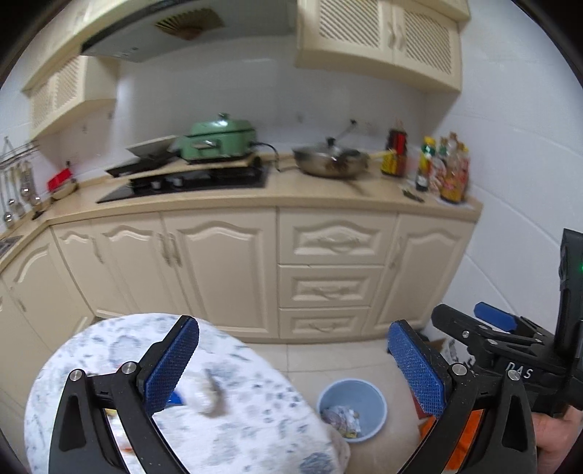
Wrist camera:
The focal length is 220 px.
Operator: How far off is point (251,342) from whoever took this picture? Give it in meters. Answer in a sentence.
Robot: From the viewpoint of this photo, point (251,342) is 1.169 meters away.
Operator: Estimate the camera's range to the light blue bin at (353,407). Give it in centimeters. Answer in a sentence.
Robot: The distance between the lens and the light blue bin at (353,407) is 82.5 centimeters.
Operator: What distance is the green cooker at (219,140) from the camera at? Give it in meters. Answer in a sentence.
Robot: The camera sees the green cooker at (219,140) at a depth of 0.711 meters.
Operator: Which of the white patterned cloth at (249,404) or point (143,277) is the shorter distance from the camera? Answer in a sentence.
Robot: Of the white patterned cloth at (249,404) and point (143,277), nearest the camera position is the white patterned cloth at (249,404).
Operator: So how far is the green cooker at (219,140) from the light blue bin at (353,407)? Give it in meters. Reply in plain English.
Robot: Straight-line distance, the green cooker at (219,140) to the light blue bin at (353,407): 1.193 meters.
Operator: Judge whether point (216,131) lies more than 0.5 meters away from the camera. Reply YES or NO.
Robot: YES
